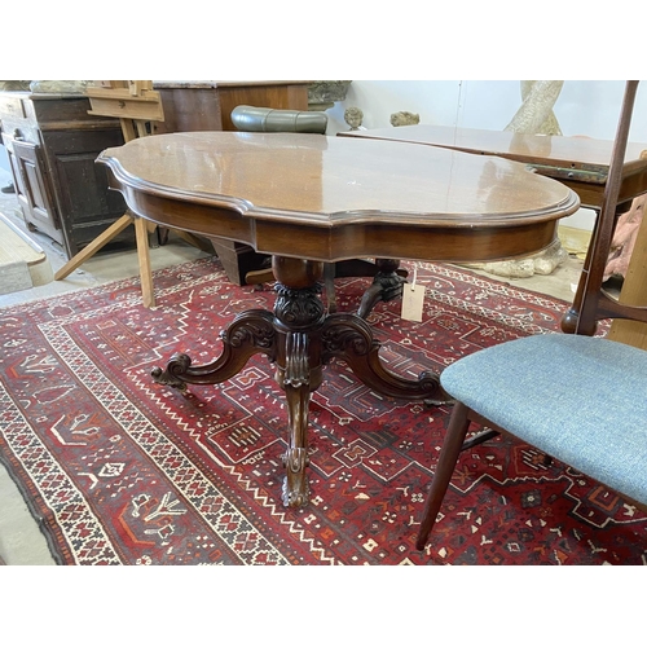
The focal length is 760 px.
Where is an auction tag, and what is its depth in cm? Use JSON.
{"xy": [413, 300], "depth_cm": 266.8}
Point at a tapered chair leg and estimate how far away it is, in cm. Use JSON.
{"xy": [444, 470], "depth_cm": 166.4}
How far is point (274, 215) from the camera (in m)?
1.519
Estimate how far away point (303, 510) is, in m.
1.866
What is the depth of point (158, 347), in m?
2.542
